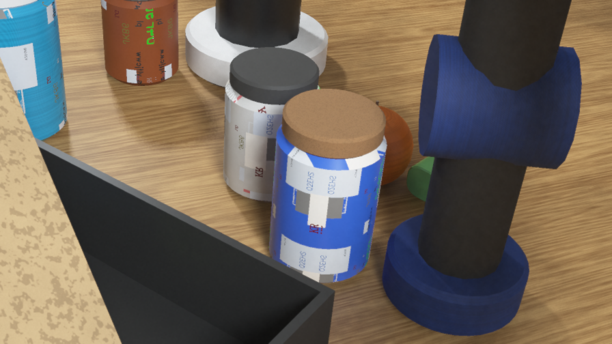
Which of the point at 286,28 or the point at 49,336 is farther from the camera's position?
the point at 286,28

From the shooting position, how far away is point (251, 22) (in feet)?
2.514

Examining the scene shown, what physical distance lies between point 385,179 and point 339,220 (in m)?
0.123

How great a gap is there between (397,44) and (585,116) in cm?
21.3

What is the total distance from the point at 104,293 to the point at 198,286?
0.230 ft

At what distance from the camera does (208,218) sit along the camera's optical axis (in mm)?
618

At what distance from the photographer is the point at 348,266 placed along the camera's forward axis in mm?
559

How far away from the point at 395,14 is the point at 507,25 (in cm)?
53.5

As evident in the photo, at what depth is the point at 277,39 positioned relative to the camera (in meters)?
0.782

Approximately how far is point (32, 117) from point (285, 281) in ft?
0.997

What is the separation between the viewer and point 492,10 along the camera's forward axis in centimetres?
43.5

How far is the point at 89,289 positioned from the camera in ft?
1.304

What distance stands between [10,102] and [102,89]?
1.112 feet

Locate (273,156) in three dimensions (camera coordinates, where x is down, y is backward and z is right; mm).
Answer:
(-11, -608, -24)

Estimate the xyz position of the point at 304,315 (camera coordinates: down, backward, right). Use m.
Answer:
(0.076, -0.436, -0.001)

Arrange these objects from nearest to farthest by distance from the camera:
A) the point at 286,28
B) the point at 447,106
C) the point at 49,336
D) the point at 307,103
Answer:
the point at 49,336
the point at 447,106
the point at 307,103
the point at 286,28

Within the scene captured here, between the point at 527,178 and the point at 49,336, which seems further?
the point at 527,178

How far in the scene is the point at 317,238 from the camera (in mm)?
539

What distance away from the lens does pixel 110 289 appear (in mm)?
544

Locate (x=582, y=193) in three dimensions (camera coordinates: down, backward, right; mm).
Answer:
(18, -684, 229)

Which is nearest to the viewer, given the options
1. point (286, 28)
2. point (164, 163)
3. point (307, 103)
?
point (307, 103)

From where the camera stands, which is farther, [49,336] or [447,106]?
[447,106]

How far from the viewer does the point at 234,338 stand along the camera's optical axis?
51.6cm
